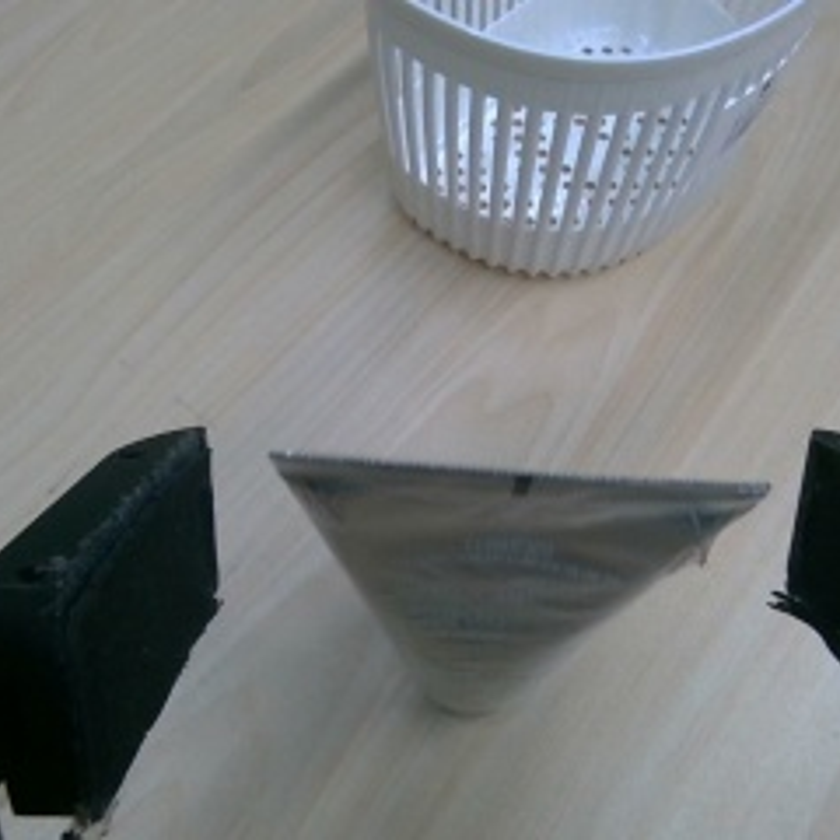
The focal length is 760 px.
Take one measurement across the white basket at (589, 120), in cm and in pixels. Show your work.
True size ≈ 11.3 cm
Edges: (386, 138), (740, 138)
Apparent size = 740 - 386 = 354 px
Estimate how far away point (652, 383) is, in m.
0.261
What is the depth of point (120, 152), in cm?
30.5
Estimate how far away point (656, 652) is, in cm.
22.3
